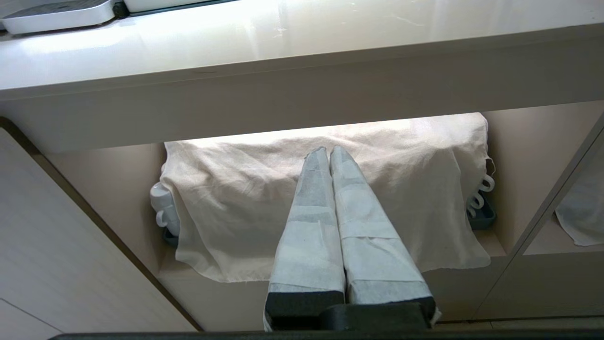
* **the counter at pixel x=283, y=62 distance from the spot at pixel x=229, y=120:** 4 inches.
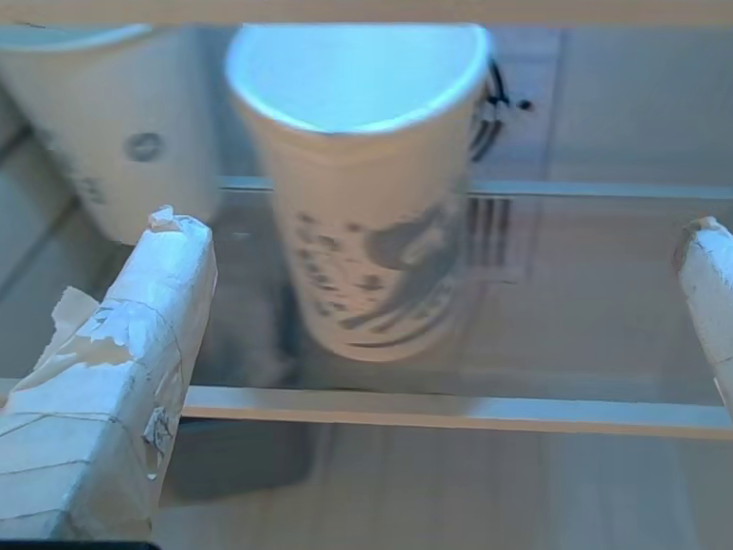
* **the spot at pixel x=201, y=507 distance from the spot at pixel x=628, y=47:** 13 inches.
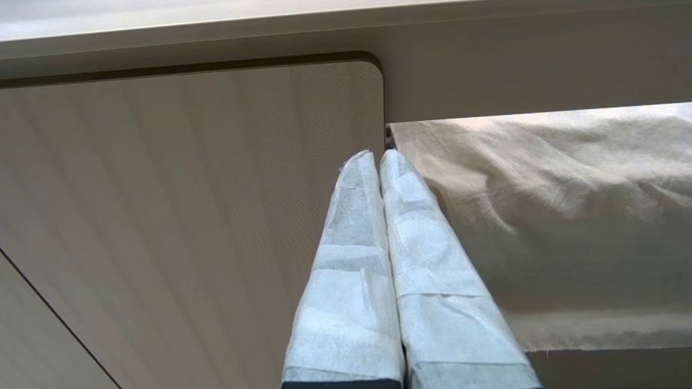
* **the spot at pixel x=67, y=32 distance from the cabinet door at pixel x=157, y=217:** 7 inches.
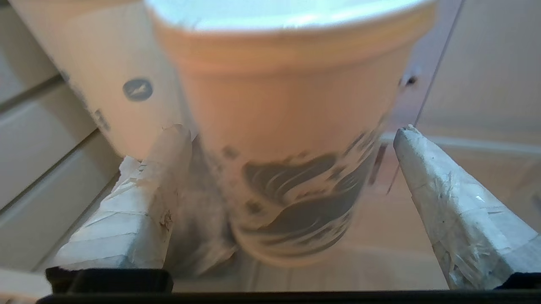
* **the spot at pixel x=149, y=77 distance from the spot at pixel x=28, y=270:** 6 inches.
